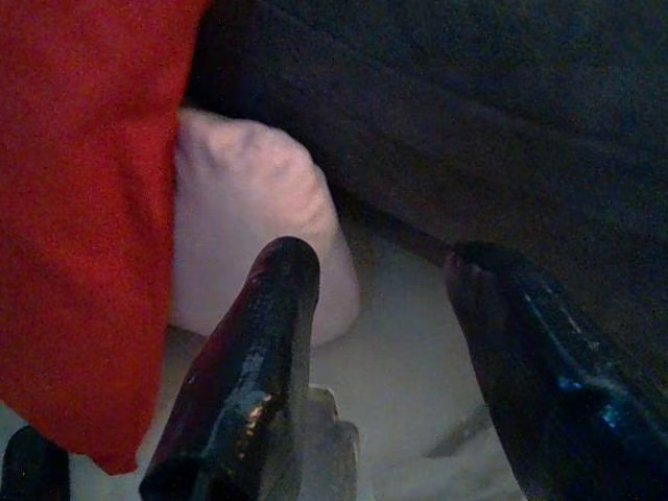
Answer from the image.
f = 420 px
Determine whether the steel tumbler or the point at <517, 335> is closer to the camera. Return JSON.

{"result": null}

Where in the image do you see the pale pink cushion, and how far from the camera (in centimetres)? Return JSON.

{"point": [246, 213], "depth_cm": 24.9}

